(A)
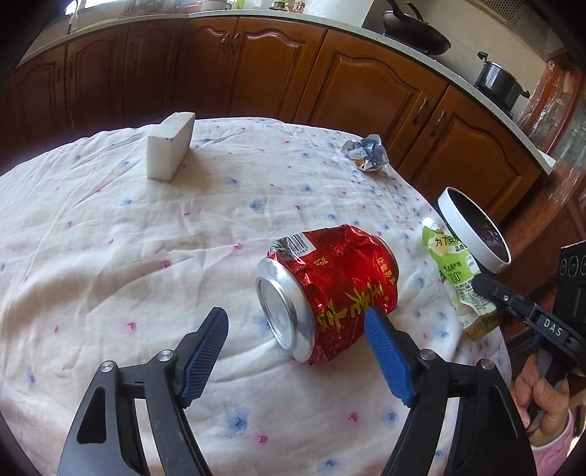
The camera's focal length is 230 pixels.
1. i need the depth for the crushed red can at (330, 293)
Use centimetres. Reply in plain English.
The camera is 12.4 centimeters from the crushed red can at (330, 293).
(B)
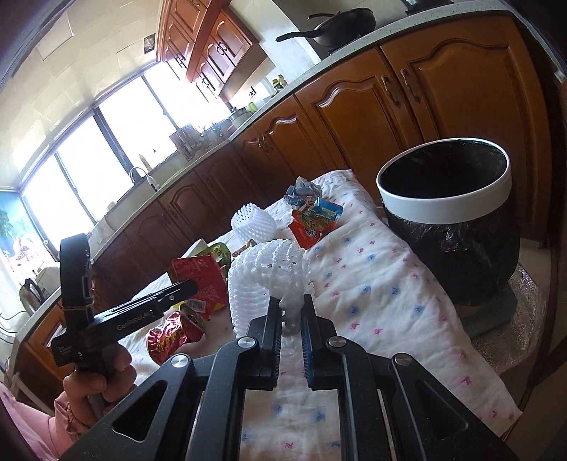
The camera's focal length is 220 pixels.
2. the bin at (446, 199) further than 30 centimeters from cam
no
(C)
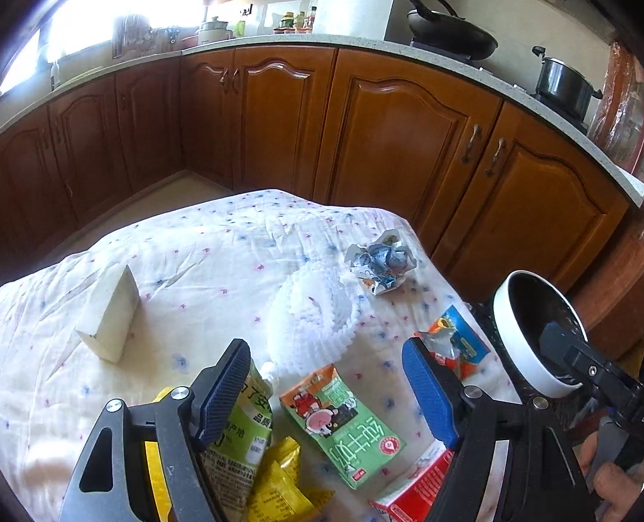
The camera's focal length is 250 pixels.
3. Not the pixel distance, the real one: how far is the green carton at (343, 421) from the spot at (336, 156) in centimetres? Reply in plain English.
My estimate is 80.2 centimeters.
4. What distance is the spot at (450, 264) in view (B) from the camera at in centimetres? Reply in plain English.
It's about 17.3 centimeters away.
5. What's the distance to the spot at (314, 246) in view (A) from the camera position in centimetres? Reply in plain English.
14.5 centimeters.
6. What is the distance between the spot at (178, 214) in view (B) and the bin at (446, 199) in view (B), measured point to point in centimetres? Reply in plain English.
approx 157.6 centimeters
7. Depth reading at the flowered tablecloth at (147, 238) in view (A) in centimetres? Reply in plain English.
It's roughly 17.4 centimeters from the lens.
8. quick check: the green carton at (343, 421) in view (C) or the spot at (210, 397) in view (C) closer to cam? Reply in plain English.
That's the spot at (210, 397) in view (C).
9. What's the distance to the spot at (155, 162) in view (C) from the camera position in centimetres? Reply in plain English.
Somewhere near 109.1 centimeters.
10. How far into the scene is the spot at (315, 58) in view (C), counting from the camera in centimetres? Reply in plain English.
Roughly 62.5 centimeters.
